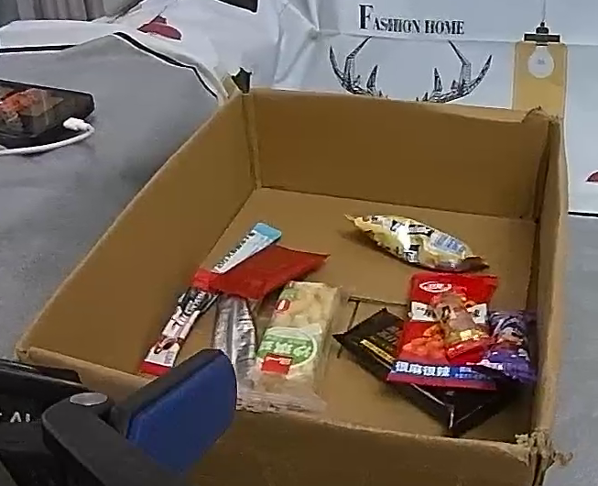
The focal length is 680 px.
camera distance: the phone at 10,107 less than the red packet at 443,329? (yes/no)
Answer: No.
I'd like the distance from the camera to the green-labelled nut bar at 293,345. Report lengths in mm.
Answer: 451
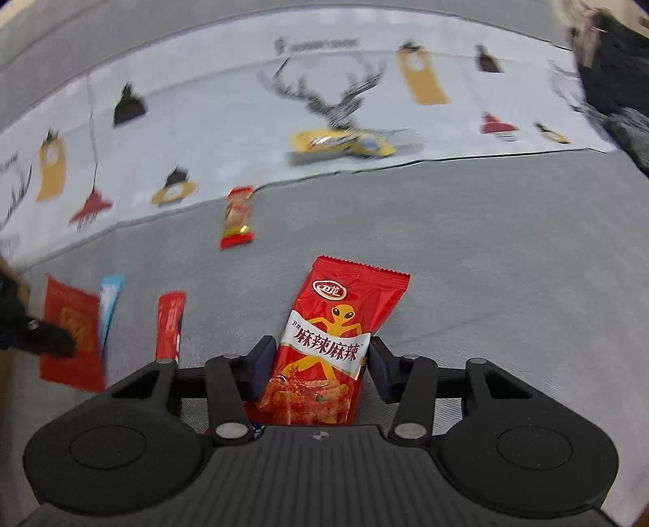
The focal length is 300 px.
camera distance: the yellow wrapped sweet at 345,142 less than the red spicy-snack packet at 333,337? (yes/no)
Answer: No.
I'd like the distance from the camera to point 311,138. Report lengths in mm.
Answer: 324
